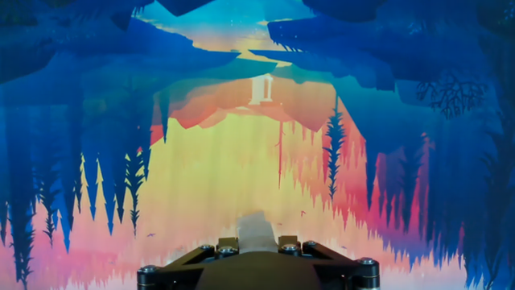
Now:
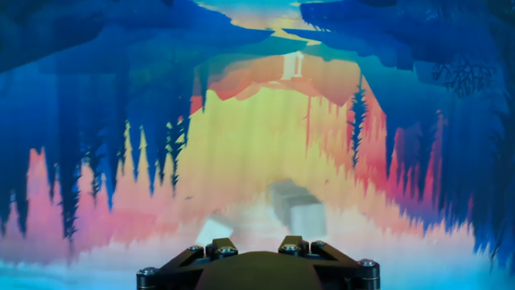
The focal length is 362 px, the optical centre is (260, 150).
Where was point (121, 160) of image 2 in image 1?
[76, 196]
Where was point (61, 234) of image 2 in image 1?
[14, 277]
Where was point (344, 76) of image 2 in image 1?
[318, 98]
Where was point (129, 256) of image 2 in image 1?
out of view
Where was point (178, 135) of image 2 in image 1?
[137, 168]
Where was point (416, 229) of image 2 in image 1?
[402, 262]
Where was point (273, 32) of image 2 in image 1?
[239, 54]
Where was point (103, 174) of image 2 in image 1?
[58, 211]
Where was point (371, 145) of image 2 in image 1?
[350, 172]
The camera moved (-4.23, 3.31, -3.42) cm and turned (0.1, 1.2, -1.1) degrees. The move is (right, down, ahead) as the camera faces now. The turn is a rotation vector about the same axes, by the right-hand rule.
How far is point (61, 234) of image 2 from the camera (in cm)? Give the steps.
Match in image 1: (14, 277)
Lens distortion: small
With the camera's turn undone = (14, 277) rotated by (-0.1, -1.2, 1.1) degrees = (0, 275)
Disparity in x = 0 − 61 = -61 px
Pixels from centre = 0 − 260 = -260 px
Depth = (focal length × move right − pixels from centre × move ahead) ÷ disparity = (362 × (-4.23) − (-260) × (-3.42)) ÷ (-61) = (-1531.26 − 889.2) ÷ (-61) = -2420.46 ÷ (-61) = 39.7 cm
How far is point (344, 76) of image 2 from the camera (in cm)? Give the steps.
Match in image 1: (318, 98)
Lens distortion: small
With the camera's turn undone = (318, 98) rotated by (-0.1, -1.2, 1.1) degrees = (311, 100)
Disparity in x = 311 − 344 = -33 px
Pixels from centre = 311 − 260 = 51 px
Depth = (focal length × move right − pixels from centre × move ahead) ÷ disparity = (362 × (-4.23) − 51 × (-3.42)) ÷ (-33) = (-1531.26 − (-174.42)) ÷ (-33) = -1356.84 ÷ (-33) = 41.1 cm
